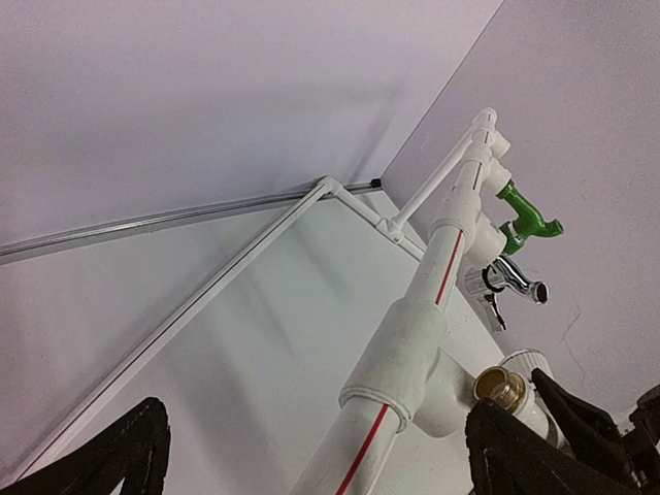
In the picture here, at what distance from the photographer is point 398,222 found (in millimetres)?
809

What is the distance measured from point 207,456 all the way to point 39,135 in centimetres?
49.1

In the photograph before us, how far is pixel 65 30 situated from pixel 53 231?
35.0cm

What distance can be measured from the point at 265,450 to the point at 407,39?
752 millimetres

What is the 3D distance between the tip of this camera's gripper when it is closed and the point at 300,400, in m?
0.46

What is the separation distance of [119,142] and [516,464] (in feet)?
1.84

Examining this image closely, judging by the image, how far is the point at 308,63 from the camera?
21.19 inches

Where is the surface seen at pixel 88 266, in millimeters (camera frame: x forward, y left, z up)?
(488, 380, -41)

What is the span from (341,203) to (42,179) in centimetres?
64.8

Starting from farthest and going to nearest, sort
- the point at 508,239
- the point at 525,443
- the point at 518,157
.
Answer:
the point at 518,157 → the point at 508,239 → the point at 525,443

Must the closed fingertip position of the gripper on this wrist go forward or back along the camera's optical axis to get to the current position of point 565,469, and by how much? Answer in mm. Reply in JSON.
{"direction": "back", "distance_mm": 43}

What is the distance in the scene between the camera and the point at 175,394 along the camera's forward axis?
17.11 inches

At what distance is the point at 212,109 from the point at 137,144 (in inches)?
5.16

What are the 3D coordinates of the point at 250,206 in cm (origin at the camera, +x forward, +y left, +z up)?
(73.3, 15.0, 7.3)

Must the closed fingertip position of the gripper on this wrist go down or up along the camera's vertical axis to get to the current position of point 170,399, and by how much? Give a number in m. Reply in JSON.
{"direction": "down", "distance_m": 0.169}

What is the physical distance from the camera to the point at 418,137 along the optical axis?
0.89 metres

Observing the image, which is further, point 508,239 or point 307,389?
point 307,389

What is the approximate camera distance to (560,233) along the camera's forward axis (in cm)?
35.7

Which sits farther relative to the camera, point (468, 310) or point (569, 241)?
point (468, 310)

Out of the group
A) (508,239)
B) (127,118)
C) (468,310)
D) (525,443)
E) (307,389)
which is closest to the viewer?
(525,443)

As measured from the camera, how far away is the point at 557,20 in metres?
0.53

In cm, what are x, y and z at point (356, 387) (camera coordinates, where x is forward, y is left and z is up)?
(13.9, -1.5, -6.1)

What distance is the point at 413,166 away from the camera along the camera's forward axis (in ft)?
3.05

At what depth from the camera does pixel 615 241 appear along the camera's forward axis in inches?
21.81

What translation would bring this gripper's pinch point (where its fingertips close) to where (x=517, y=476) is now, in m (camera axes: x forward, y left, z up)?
(-0.031, -0.047, -0.005)

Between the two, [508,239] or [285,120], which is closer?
[508,239]

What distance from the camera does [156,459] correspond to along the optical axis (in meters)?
0.08
